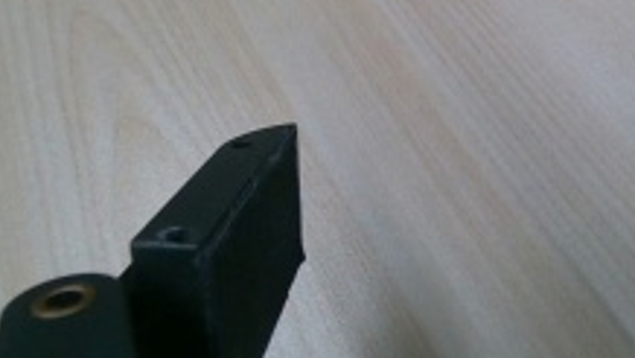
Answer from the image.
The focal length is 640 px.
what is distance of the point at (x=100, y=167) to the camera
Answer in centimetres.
Around 16.3 centimetres.
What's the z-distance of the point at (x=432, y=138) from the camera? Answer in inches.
It's 5.6 inches away.
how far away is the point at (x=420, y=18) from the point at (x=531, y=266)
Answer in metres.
Roughly 0.070 metres in a straight line.
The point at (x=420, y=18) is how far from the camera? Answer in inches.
The point at (x=420, y=18) sits about 6.2 inches away.
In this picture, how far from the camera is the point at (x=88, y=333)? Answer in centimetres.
Approximately 6.6 centimetres.
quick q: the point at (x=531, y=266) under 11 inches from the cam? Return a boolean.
True
